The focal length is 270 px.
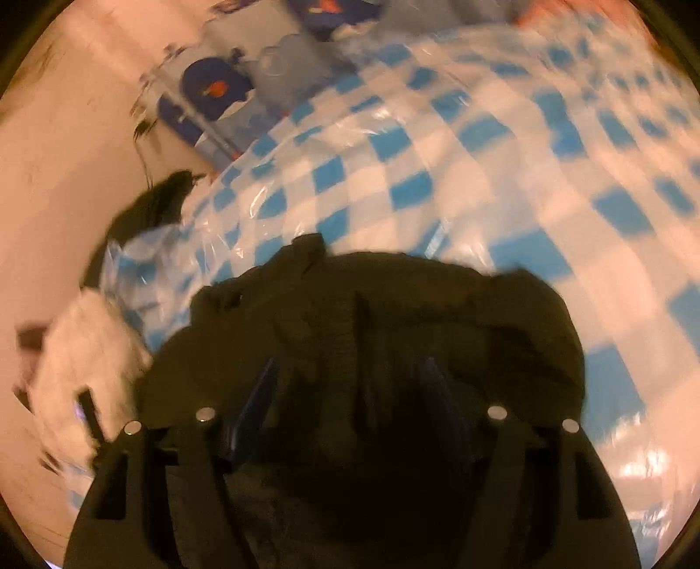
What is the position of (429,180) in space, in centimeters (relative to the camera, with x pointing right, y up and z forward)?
(9.6, 13.9, 30.0)

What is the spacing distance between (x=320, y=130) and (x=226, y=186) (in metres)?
0.248

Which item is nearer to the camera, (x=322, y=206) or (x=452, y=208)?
(x=452, y=208)

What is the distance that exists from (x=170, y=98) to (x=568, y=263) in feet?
3.230

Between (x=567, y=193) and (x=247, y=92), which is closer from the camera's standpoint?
(x=567, y=193)

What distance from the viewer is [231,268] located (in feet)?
1.446

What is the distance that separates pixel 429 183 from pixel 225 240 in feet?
1.263

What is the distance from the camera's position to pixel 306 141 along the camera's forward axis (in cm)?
44.4

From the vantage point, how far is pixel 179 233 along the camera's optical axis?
1.770ft

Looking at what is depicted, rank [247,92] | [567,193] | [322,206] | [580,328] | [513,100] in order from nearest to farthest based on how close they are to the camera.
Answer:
1. [580,328]
2. [567,193]
3. [513,100]
4. [322,206]
5. [247,92]

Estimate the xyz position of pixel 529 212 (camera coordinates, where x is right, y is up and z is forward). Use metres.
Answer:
(0.164, 0.074, 0.201)

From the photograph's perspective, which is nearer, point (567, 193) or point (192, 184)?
point (567, 193)

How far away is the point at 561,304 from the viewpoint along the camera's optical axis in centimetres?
13.8

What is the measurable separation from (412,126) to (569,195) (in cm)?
26.6

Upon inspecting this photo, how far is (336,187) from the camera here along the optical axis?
39.4 cm

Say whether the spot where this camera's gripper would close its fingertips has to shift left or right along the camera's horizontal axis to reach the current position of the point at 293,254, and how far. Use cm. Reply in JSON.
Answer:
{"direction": "left", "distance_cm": 6.2}

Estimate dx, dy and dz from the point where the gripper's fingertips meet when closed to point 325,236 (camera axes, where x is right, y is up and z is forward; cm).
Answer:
(-3.5, 11.4, 22.9)

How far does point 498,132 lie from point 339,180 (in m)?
0.248

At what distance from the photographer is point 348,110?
16.56 inches

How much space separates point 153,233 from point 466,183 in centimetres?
61.5

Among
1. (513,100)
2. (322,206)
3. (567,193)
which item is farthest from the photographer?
(322,206)

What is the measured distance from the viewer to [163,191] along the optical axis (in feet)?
1.875

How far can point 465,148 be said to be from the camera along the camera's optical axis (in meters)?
0.269

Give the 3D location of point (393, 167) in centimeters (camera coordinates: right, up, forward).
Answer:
(6.0, 18.0, 35.3)

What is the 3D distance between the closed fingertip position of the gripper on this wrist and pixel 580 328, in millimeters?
158

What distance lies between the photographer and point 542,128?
0.706 feet
